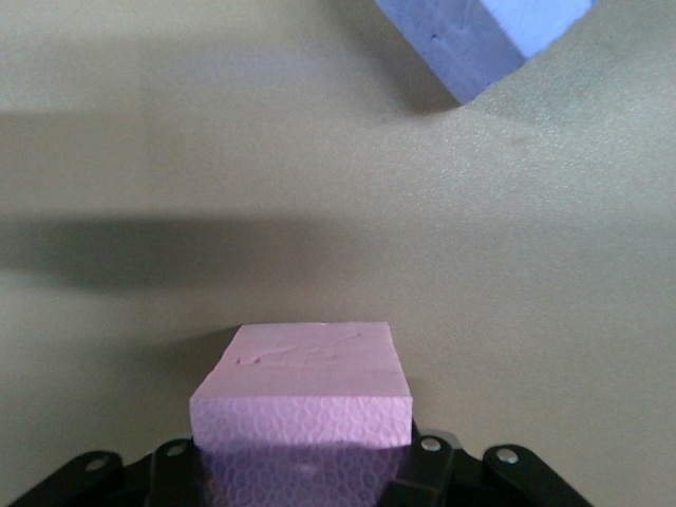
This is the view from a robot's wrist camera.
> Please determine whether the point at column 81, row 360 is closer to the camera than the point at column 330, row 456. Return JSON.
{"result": false}
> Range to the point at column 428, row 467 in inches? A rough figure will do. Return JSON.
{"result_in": 4}
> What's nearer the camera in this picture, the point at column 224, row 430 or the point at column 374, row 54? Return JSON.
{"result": "point at column 224, row 430"}
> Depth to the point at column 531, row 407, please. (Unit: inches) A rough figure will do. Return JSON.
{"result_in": 7}
